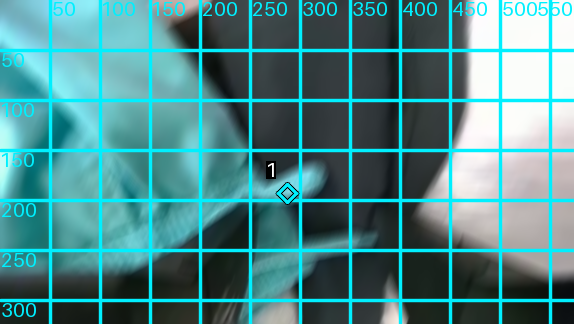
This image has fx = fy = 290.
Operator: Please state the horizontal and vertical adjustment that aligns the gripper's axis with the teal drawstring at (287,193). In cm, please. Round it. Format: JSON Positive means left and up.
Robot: {"left_cm": 1, "up_cm": 1}
